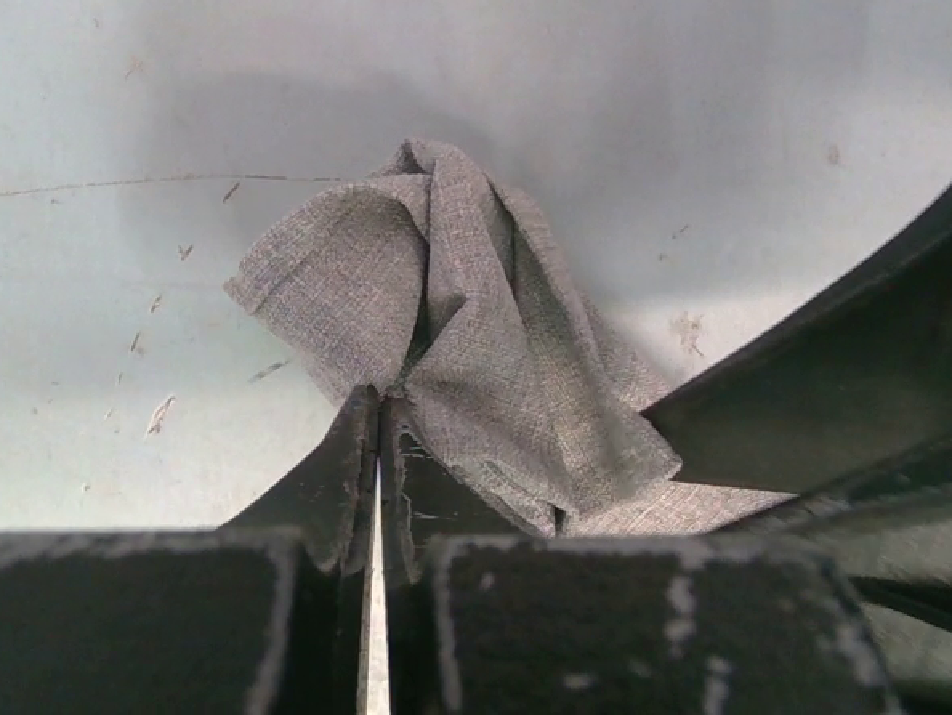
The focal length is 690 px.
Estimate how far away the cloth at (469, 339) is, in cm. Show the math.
Physical size ~ 9.6 cm
Opposite edges: (326, 190), (628, 503)
Apparent size = sqrt((628 - 326)**2 + (503 - 190)**2) = 435 px
Distance from the camera = focal length * physical size / apparent size = 690 * 9.6 / 435 = 15.2 cm
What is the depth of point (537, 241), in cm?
16.2
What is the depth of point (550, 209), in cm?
19.4
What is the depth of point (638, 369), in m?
0.187
